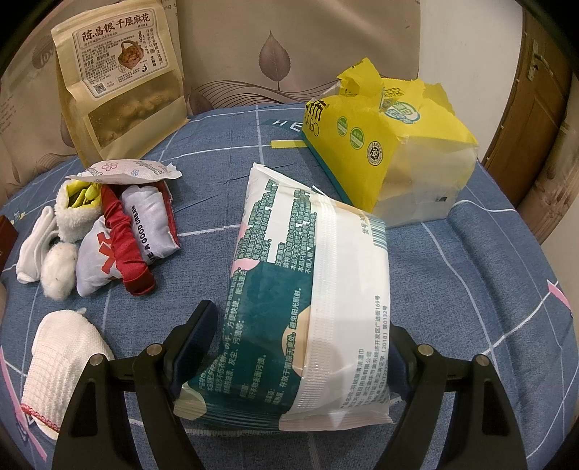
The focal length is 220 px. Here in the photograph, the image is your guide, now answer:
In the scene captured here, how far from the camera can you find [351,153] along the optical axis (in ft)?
0.467

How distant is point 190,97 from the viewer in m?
0.291

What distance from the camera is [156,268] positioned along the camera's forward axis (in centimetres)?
13.1

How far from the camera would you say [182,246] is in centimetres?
14.2

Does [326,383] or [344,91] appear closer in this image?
[326,383]

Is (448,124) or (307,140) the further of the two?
(307,140)

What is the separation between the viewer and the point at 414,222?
6.25 inches

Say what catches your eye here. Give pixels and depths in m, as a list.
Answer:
- wipes pack (307, 307): 0.076 m
- blue checked cloth (470, 281): 0.124 m

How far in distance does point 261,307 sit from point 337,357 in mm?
33

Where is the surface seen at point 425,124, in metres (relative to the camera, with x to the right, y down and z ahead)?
(0.081, -0.071, 0.098)

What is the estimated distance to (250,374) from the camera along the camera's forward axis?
66 mm

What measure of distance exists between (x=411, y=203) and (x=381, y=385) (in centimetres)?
12.2

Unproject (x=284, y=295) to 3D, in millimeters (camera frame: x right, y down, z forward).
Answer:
(-1, 18, 77)

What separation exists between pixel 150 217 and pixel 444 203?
22.5 centimetres

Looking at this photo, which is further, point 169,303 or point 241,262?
point 169,303

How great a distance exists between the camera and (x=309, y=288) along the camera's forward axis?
8.0cm

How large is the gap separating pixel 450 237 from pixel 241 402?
188 mm

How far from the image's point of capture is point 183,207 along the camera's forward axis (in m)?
0.166
